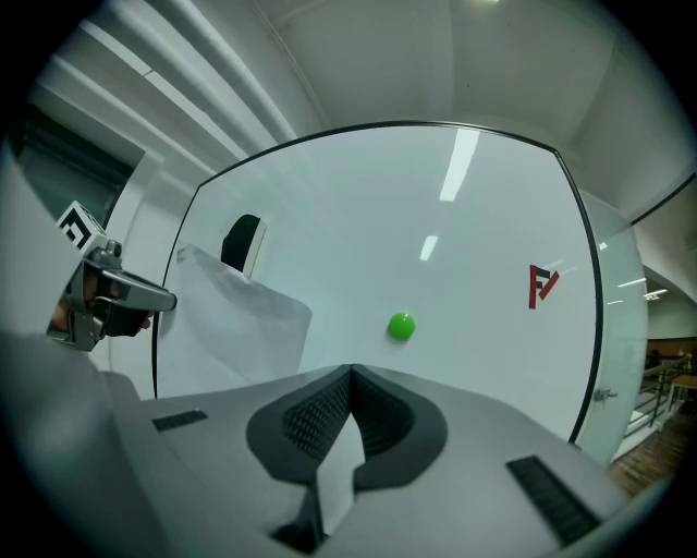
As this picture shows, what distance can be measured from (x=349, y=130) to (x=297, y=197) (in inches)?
8.24

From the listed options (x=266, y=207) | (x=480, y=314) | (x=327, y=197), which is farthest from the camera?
(x=266, y=207)

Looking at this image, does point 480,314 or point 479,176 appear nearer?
point 480,314

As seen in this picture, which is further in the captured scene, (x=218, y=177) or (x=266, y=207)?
(x=218, y=177)

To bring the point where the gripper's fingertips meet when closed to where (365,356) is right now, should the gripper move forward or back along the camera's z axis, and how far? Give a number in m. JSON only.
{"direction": "forward", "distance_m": 0.085}

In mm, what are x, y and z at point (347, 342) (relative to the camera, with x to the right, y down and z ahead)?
(-3, 80, 202)

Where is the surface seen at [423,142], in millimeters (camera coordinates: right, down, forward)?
(136, -258, 241)

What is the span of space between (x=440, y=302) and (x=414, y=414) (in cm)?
16.3

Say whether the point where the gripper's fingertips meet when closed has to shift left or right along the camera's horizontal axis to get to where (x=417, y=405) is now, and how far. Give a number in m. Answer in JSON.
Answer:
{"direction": "right", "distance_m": 0.032}

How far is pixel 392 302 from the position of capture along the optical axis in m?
0.198

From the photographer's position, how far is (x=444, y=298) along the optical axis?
0.182 meters

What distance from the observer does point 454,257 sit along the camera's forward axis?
0.617ft

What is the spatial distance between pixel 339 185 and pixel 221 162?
3.162 feet

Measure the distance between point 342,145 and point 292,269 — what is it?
281 millimetres

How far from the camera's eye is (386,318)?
0.196 metres

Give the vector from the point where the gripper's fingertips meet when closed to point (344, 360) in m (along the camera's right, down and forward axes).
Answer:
(0.000, 0.050, 0.091)

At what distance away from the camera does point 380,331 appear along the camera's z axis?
194 millimetres

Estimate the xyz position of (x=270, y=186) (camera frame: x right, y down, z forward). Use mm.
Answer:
(-179, -208, 320)

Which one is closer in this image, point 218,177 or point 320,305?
point 320,305

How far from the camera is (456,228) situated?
195 millimetres

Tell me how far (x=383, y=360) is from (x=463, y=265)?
0.504 feet

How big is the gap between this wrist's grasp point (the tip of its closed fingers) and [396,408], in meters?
0.056

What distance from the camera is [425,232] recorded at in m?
0.206

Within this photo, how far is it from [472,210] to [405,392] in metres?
0.248

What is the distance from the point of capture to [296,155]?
1.065 ft

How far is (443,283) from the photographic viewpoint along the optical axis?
7.31 inches

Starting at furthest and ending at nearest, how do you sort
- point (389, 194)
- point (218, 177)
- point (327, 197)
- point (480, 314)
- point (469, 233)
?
1. point (218, 177)
2. point (327, 197)
3. point (389, 194)
4. point (469, 233)
5. point (480, 314)
